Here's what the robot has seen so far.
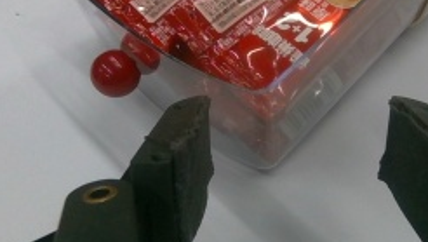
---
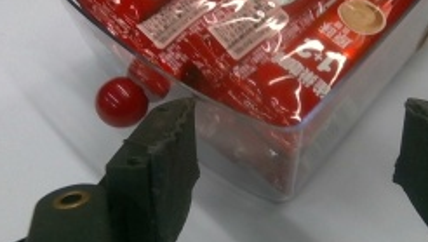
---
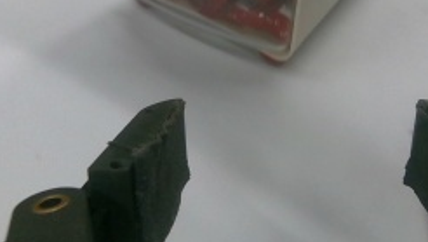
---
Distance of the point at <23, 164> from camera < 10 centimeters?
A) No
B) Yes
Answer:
A)
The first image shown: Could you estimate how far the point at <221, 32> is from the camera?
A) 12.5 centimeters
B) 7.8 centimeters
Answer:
A)
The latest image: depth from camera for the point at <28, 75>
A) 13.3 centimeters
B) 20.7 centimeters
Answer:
B)
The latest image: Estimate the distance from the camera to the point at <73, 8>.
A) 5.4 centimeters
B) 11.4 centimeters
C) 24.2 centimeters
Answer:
C)
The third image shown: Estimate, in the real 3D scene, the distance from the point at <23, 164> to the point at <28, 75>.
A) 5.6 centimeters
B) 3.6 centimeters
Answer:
A)
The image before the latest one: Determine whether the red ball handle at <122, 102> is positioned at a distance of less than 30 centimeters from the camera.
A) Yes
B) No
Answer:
A)
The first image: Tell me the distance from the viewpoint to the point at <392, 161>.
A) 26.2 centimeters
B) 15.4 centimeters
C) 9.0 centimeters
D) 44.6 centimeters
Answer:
C)
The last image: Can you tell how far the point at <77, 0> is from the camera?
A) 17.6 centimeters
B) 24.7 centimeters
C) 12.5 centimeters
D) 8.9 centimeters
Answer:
B)
